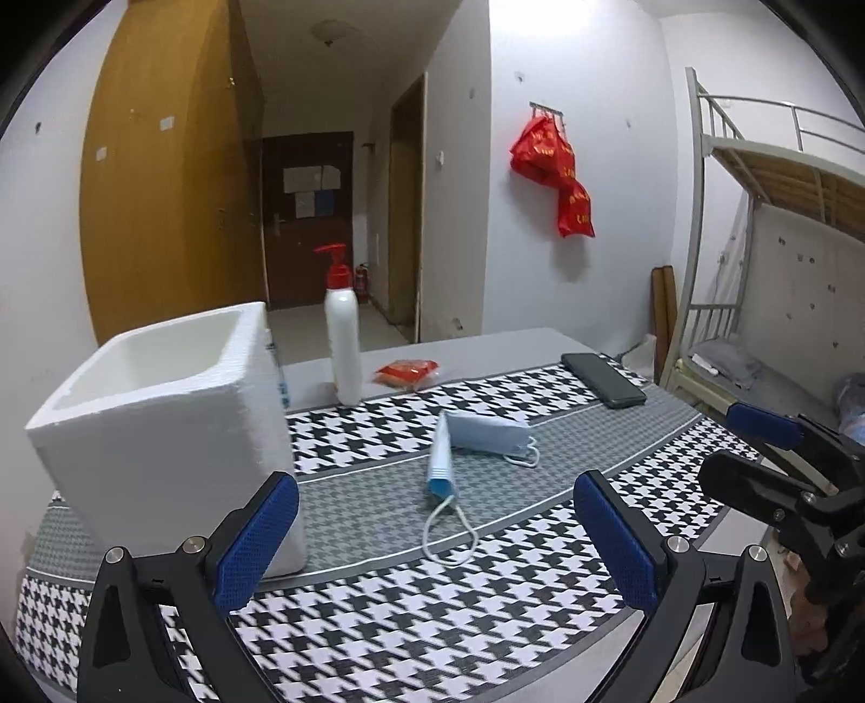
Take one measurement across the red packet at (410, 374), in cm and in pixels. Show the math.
True span ≈ 8.8 cm
Opposite edges: (374, 374), (435, 374)
Apparent span = 435 − 374 = 61 px
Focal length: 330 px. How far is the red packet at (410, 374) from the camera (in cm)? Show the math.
Distance from the camera = focal length × true span / apparent span = 330 × 8.8 / 61 = 47.6 cm
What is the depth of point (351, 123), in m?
2.87
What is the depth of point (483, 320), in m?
1.52
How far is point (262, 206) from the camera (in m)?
2.96
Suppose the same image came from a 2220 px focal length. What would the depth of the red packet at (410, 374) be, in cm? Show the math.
Distance from the camera = focal length × true span / apparent span = 2220 × 8.8 / 61 = 320.3 cm
